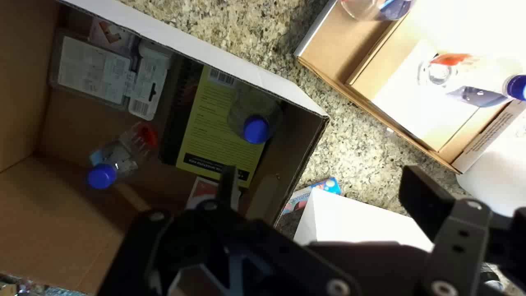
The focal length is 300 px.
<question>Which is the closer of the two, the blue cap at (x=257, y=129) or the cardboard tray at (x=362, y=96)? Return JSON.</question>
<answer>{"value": "blue cap"}</answer>
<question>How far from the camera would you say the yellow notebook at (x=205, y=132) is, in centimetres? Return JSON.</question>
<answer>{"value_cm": 52.4}</answer>
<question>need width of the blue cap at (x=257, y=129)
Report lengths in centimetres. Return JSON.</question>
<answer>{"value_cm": 2.9}</answer>
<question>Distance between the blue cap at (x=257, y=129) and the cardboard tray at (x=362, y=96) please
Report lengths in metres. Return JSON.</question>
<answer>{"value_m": 0.284}</answer>
